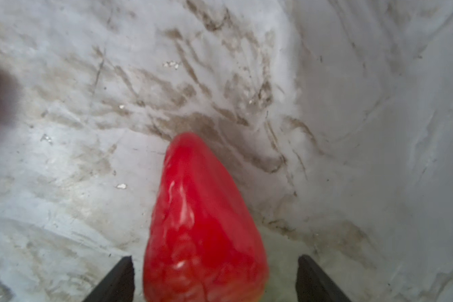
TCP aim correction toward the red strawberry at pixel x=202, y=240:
0.2 in left / 0.8 in up.
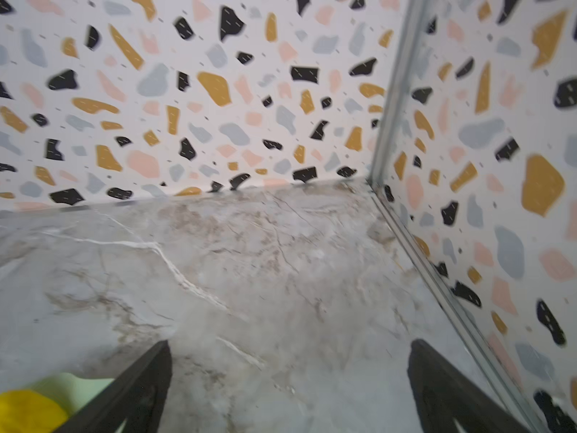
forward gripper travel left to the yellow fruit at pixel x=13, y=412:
1.7 in.
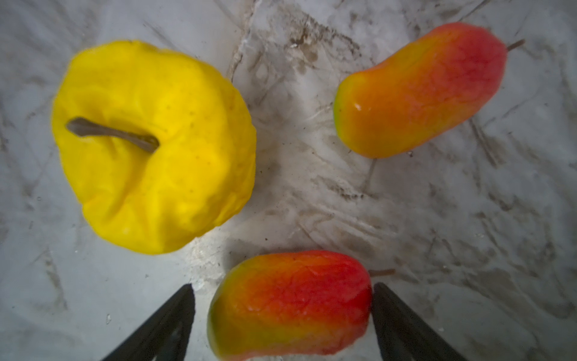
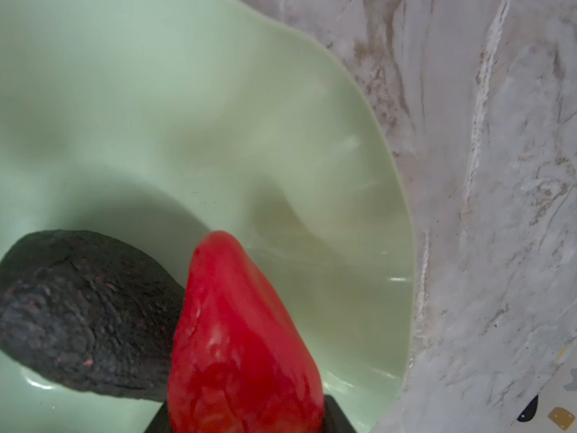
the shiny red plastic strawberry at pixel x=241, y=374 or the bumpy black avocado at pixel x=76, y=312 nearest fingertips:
The shiny red plastic strawberry.
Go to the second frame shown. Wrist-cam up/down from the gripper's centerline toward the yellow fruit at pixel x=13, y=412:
Down.
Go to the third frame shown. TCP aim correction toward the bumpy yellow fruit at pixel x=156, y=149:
1.5 in left / 2.6 in up.
